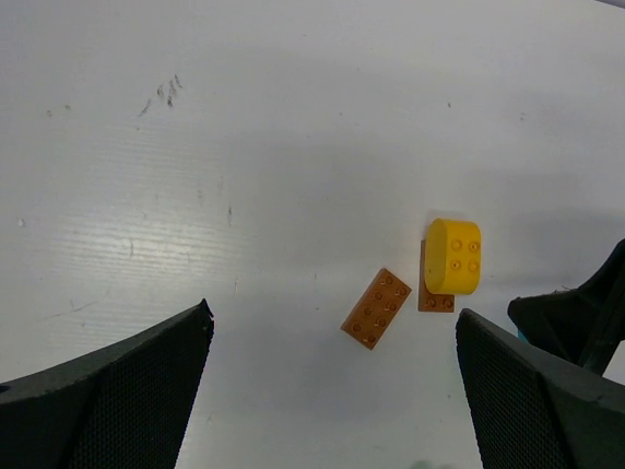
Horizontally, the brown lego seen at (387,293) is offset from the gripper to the right.
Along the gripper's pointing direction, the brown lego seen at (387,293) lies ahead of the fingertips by 0.131 metres.
